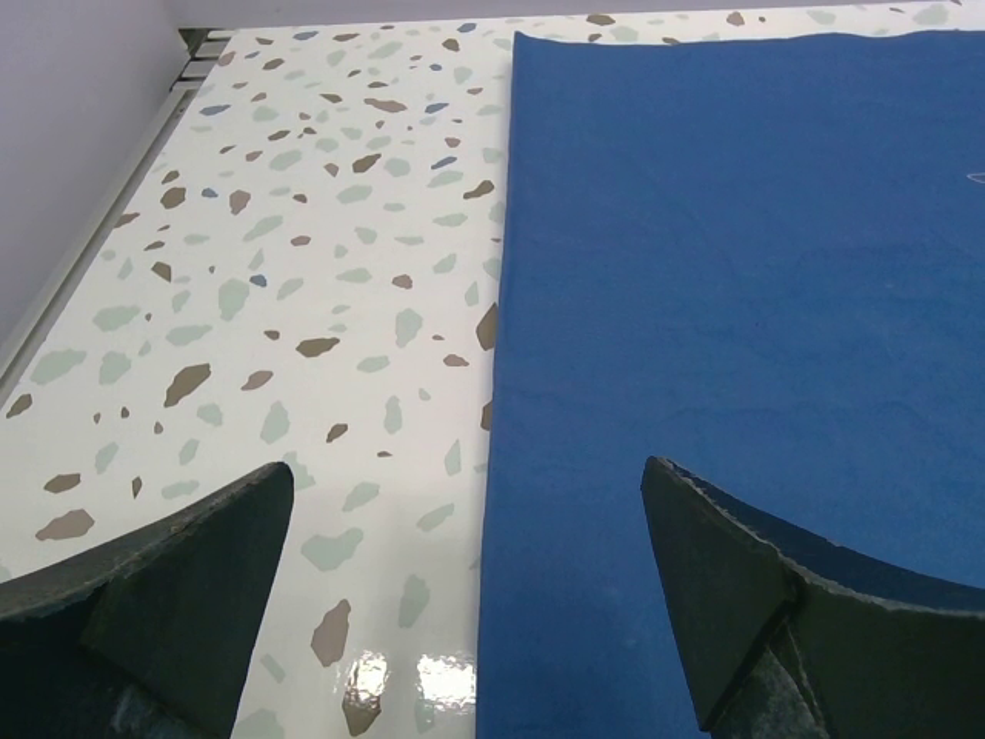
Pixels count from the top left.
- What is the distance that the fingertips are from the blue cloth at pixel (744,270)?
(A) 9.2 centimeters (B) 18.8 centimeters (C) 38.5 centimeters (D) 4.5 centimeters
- B
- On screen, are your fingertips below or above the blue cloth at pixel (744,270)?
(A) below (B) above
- A
